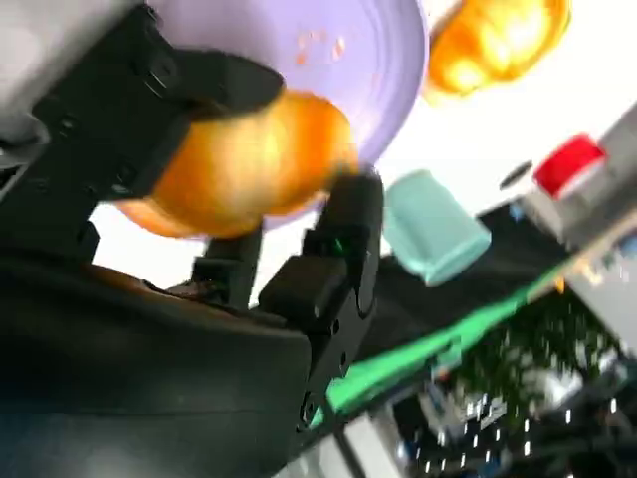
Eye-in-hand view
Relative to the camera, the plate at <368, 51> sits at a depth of 232 mm.
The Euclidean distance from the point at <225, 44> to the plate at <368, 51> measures 88 mm.
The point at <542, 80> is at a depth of 388 mm.
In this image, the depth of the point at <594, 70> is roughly 427 mm.
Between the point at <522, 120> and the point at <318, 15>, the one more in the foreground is the point at <318, 15>.
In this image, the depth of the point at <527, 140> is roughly 491 mm.
